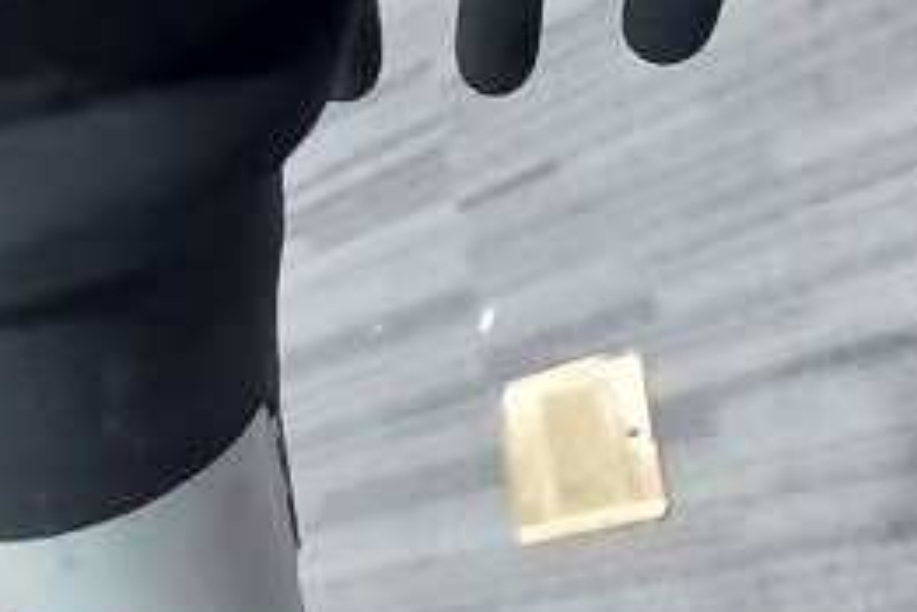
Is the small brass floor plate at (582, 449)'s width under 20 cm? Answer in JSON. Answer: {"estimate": true}
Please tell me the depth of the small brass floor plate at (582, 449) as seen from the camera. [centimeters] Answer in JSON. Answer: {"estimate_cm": 72.4}
